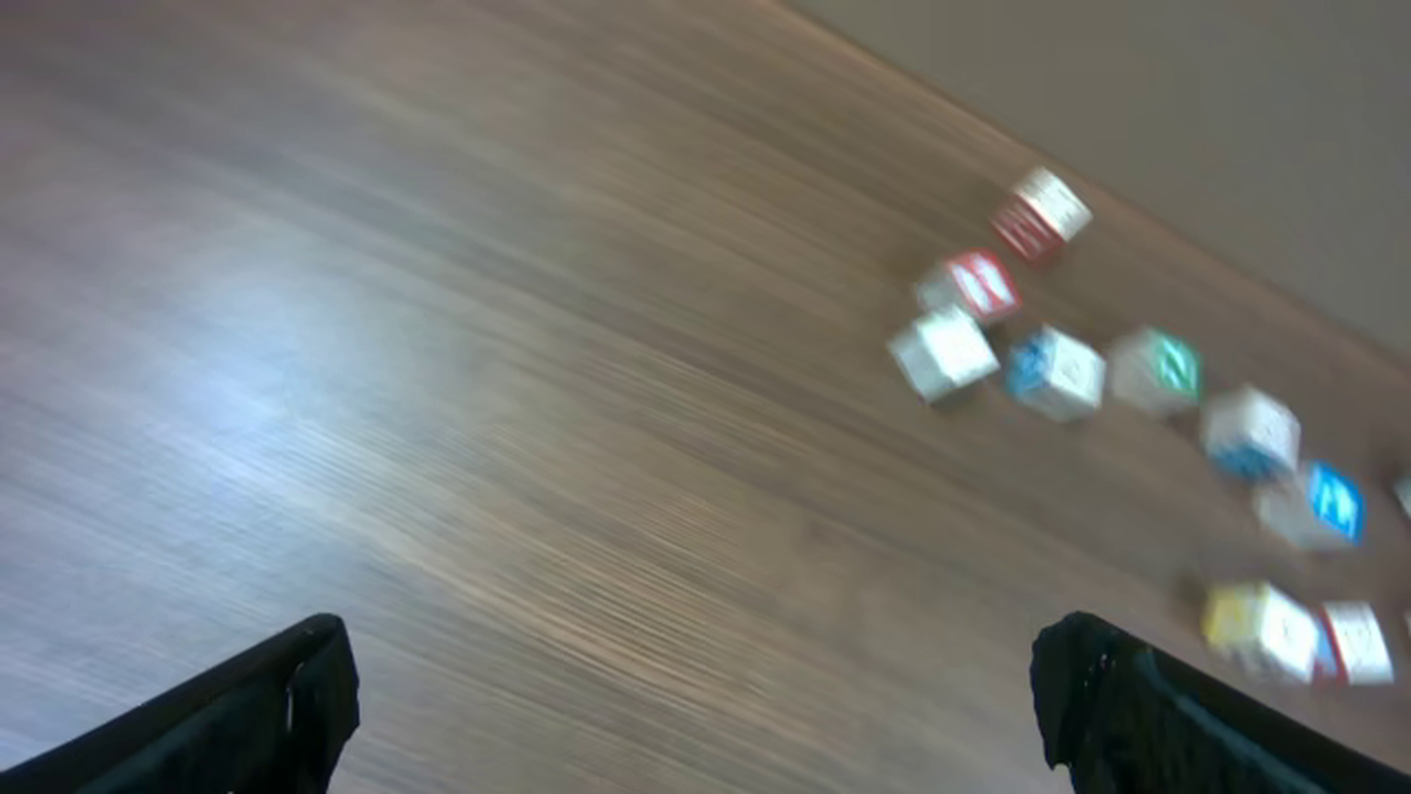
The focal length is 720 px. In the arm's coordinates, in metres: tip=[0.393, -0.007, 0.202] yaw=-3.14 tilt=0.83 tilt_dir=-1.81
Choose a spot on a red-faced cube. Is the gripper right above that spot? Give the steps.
Red-faced cube: pixel (1041, 219)
Going straight down, the gripper lands at: (574, 650)
Offset right in the image ≈ 0.234 m
Offset up in the image ≈ 0.225 m
Image right, in the arm's axes = (cos(yaw), sin(yaw)) = (cos(-3.14), sin(-3.14)) = (-1.000, -0.002)
Image up, in the arm's axes = (-sin(yaw), cos(yaw)) = (0.002, -1.000)
Move = offset right × image right + offset up × image up = 0.234 × (-1.000, -0.002) + 0.225 × (0.002, -1.000) = (-0.234, -0.225) m
Goal = tip + move = (0.393, -0.007) + (-0.234, -0.225) = (0.159, -0.232) m
Distance to move = √((-0.234)² + (-0.225)²) = 0.325 m
Lined up (within 0.02 m)? 0.325 ≥ 0.02, so no
